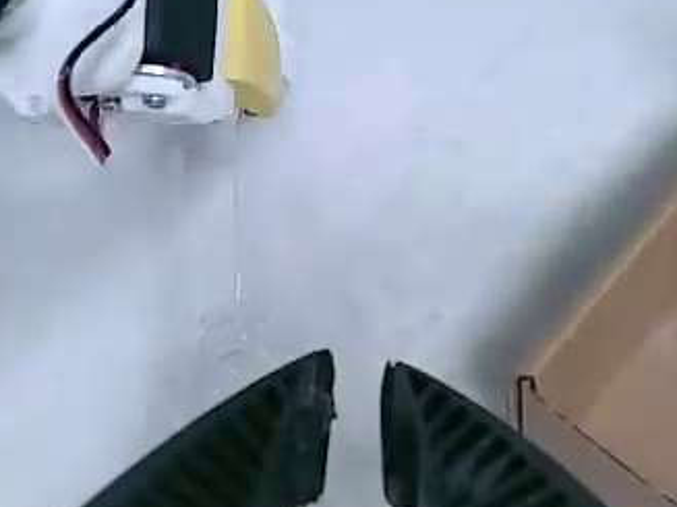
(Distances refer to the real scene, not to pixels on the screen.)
**Question:** Measure the spot at (363,249) to the spot at (510,267), straight line.
**Answer:** 1.9in

**Question:** Find the real distance, not the image one, between the spot at (601,232) and the spot at (166,501).
**Answer:** 8.3in

**Question:** What depth would a depth sensor at the camera report for the spot at (363,249)?
**Answer:** 11.8in

